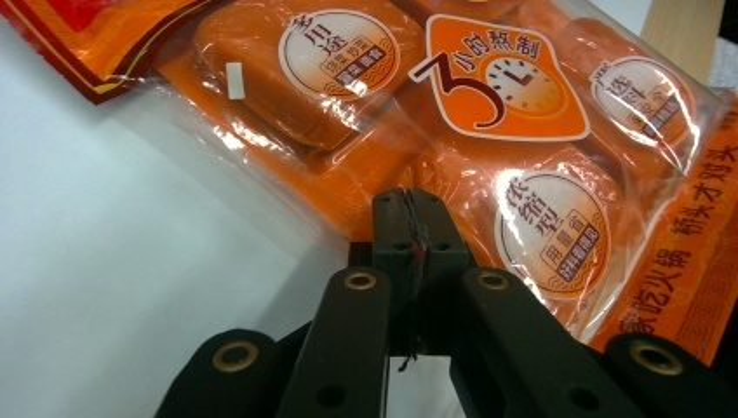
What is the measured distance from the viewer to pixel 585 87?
0.357 feet

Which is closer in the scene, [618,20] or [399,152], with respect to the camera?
[399,152]

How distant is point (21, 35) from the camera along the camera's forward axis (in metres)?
0.108

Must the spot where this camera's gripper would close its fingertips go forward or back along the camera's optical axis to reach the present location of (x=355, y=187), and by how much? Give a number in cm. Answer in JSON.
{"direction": "back", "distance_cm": 1.9}

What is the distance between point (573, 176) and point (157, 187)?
0.115 metres

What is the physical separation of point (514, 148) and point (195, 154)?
9.3cm

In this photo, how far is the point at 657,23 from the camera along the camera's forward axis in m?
0.199

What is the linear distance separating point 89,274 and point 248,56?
0.071m

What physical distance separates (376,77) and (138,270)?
0.082m

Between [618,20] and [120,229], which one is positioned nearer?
[120,229]

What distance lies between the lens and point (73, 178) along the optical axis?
107 millimetres

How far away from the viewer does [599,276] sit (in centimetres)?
9.3

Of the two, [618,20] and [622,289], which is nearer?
[622,289]

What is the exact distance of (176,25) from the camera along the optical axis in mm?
99

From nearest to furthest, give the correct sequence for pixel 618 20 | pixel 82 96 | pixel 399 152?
pixel 399 152, pixel 82 96, pixel 618 20

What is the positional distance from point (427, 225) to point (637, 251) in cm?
6.5

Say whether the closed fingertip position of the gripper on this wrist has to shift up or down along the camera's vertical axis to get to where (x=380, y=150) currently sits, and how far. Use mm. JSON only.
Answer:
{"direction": "up", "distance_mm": 22}

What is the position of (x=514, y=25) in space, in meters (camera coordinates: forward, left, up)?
(0.118, -0.046, 0.058)

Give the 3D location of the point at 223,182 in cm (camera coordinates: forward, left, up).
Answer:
(11.5, 4.4, 0.8)

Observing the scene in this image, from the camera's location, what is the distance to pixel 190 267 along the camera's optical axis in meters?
0.105

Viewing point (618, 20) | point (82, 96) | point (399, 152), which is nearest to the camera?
point (399, 152)

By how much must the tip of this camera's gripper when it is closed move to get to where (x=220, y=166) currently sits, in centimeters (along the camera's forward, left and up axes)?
(0.3, 5.6, 2.1)

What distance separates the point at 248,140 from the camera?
0.317ft

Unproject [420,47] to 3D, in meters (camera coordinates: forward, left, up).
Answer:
(0.112, -0.015, 0.048)

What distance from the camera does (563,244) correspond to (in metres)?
0.089

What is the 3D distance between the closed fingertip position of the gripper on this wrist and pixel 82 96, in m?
0.108

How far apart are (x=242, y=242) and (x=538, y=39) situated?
10.9 centimetres
